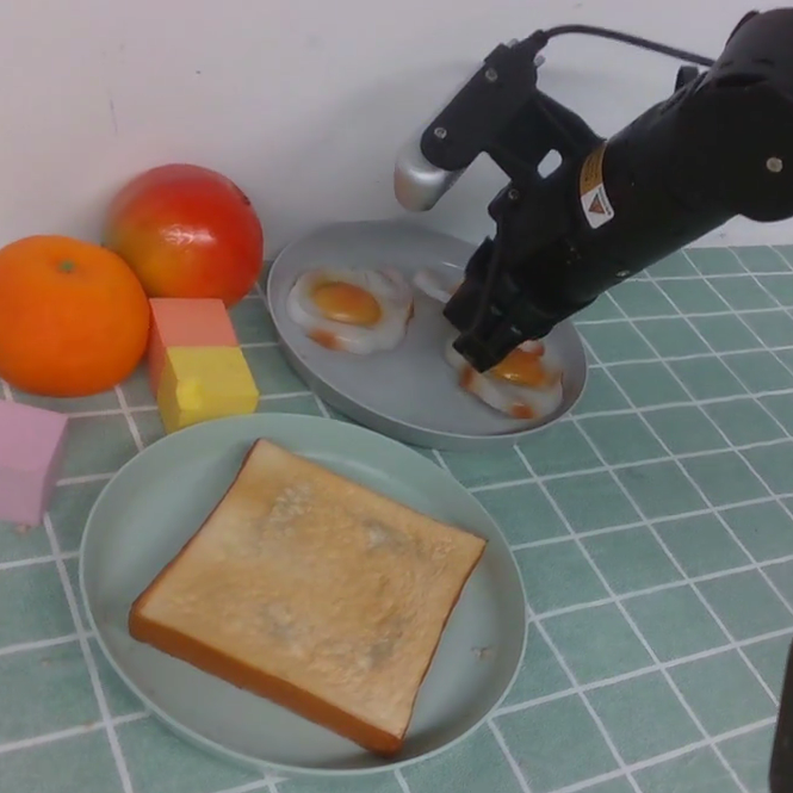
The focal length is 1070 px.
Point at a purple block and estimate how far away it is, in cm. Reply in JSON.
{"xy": [6, 457], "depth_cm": 41.7}
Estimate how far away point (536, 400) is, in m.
0.587
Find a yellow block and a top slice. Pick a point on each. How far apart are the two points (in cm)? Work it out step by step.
Yellow block: pixel (208, 389), depth ~ 48.3 cm
Top slice: pixel (303, 598), depth ~ 42.7 cm
Offset across the image ~ 9.9 cm
Depth offset = 48.3 - 42.7 = 5.6 cm
Distance = sqrt(offset across the image**2 + depth offset**2) = sqrt(9.9**2 + 5.6**2) = 11.4 cm
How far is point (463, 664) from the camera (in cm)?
45.0
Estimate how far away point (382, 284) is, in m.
0.627
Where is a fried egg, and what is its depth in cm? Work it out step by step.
Location: (345, 305)
Edges: (287, 311), (412, 311)
Apparent span = 412 - 287 = 125 px
Real span ~ 7.4 cm
Distance = focal length * real span / apparent span = 1070 * 7.4 / 125 = 63.3 cm
